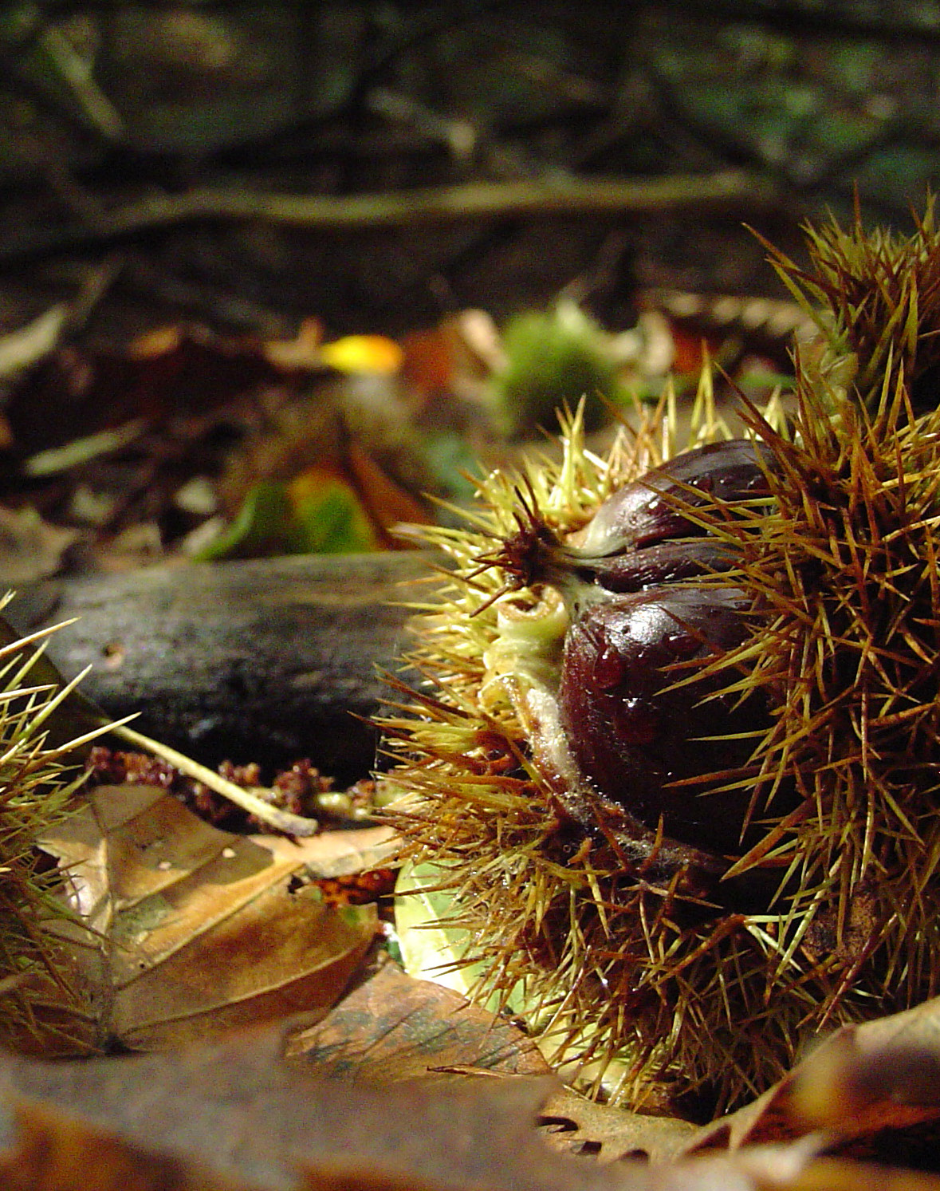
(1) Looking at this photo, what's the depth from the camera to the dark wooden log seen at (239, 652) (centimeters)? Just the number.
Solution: 21.8
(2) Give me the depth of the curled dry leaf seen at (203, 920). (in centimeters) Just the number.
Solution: 17.8
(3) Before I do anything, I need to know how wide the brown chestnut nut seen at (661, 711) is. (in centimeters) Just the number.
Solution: 2.7
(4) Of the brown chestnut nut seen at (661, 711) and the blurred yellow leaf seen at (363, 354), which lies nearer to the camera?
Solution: brown chestnut nut
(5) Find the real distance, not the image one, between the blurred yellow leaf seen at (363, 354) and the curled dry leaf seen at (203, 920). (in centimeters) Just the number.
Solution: 25.8
